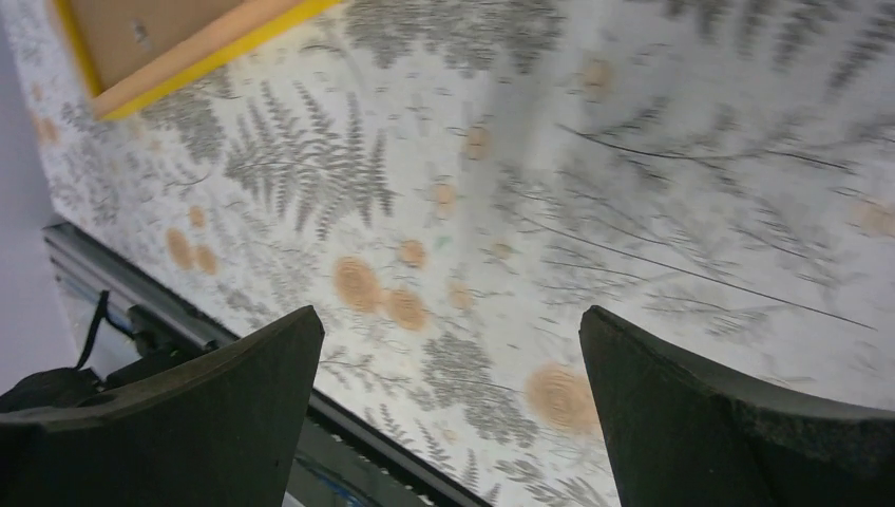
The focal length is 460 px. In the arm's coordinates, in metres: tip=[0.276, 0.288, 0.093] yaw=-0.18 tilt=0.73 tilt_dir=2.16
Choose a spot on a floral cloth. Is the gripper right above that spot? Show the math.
Floral cloth: at (464, 168)
Going straight down, the gripper lands at: (548, 240)
Error right in the picture ≈ -0.045 m
Error up in the picture ≈ 0.030 m
Picture right, in the arm's axes = (cos(yaw), sin(yaw)) = (cos(-0.18), sin(-0.18)) = (0.984, -0.179)
Picture up, in the arm's axes = (-sin(yaw), cos(yaw)) = (0.179, 0.984)
Move = error right × picture right + error up × picture up = -0.045 × (0.984, -0.179) + 0.030 × (0.179, 0.984) = (-0.039, 0.038) m
Target = tip + move = (0.276, 0.288) + (-0.039, 0.038) = (0.237, 0.326) m
Length of the move = √((-0.039)² + 0.038²) = 0.054 m
Lined up (within 0.02 m)? 0.054 ≥ 0.02, so no
